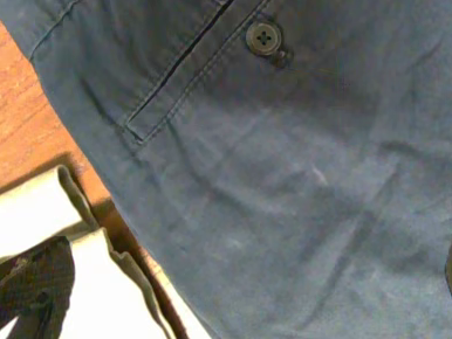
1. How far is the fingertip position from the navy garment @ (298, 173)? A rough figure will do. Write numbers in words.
Seventy-six millimetres
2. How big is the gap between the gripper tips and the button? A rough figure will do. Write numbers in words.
One hundred three millimetres
